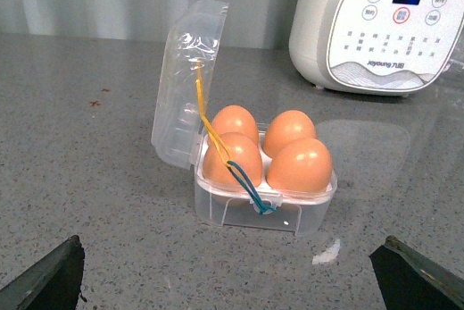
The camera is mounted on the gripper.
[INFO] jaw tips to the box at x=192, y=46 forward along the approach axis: 0.123 metres
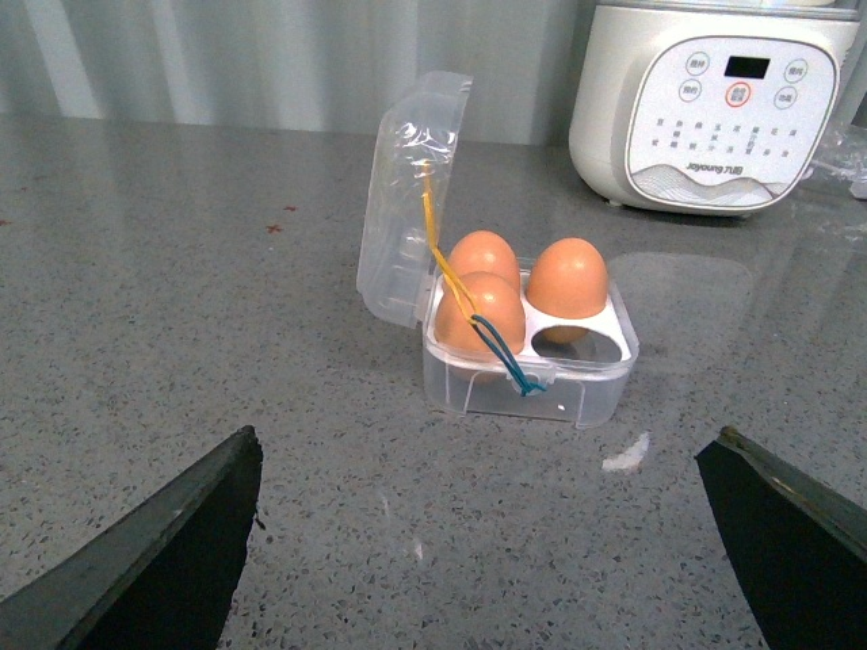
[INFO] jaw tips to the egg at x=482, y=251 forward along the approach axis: 0.175 metres
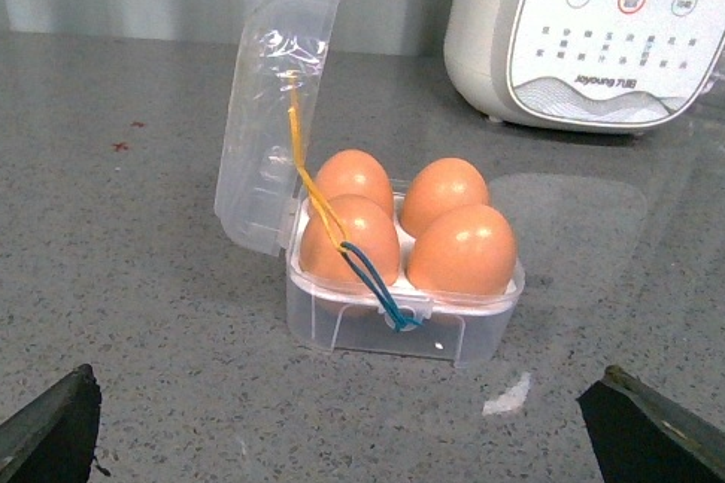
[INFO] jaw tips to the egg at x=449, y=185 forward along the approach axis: 0.173 metres
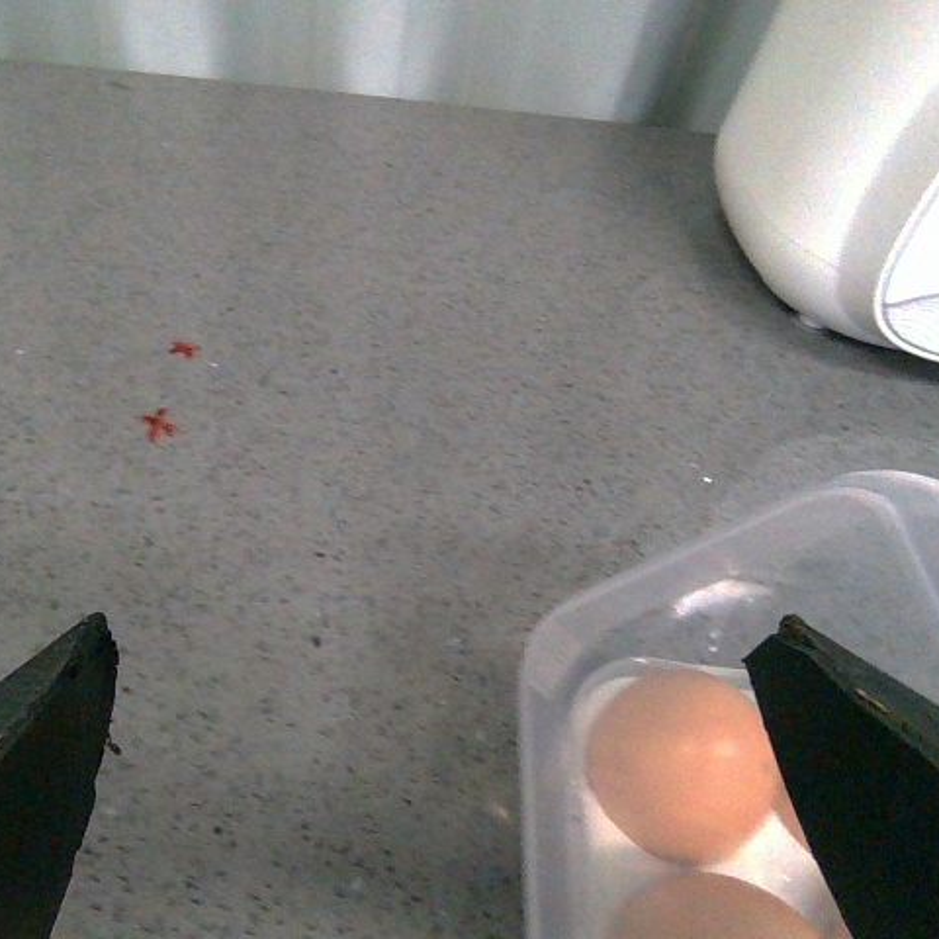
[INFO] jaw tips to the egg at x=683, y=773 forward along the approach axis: 0.031 metres
